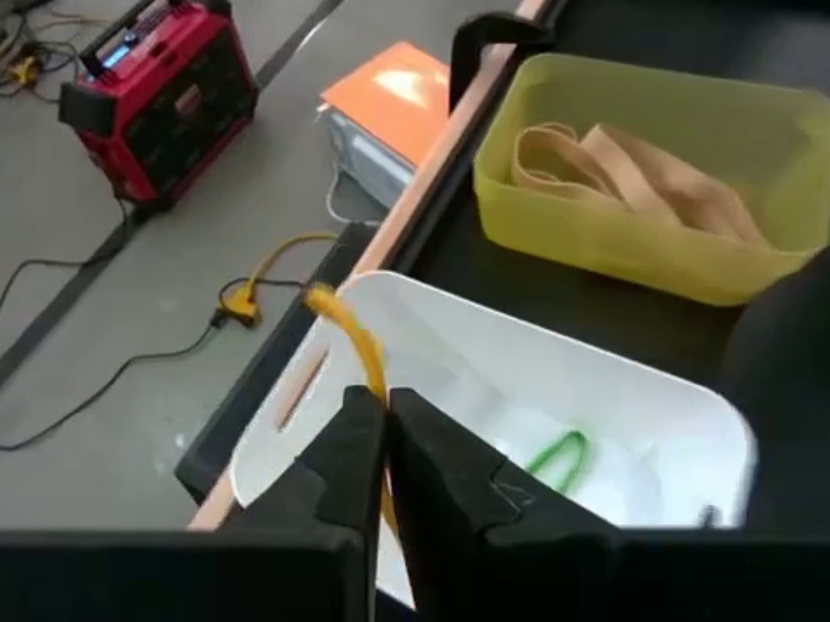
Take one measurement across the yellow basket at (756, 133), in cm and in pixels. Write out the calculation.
True size: about 14.0 cm
Edge pixels: (640, 282), (671, 72)
Size in pixels = sqrt((671 - 640)^2 + (282 - 72)^2) = 212 px
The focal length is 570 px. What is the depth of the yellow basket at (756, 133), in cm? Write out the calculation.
Depth = focal length * true size / size in pixels = 570 * 14.0 / 212 = 37.6 cm
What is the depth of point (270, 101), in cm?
179.4
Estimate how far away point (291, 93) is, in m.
1.80
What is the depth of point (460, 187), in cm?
42.4
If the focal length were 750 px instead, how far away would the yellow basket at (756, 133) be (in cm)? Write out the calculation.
Depth = focal length * true size / size in pixels = 750 * 14.0 / 212 = 49.5 cm
